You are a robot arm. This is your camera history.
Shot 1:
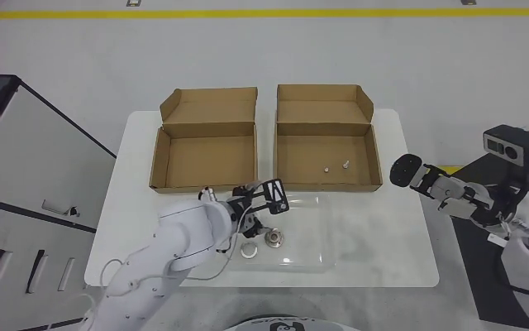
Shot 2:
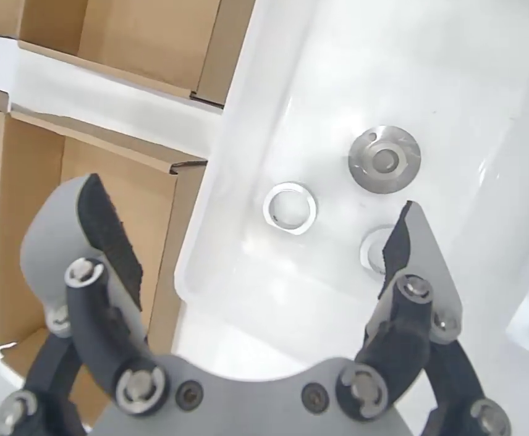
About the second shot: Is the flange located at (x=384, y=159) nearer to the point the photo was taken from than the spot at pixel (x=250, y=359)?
yes
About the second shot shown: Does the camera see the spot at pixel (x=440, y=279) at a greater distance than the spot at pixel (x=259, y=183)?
no
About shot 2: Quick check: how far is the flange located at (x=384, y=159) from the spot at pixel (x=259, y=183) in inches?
~4.5 inches
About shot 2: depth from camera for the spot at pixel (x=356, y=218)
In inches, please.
~10.5 inches
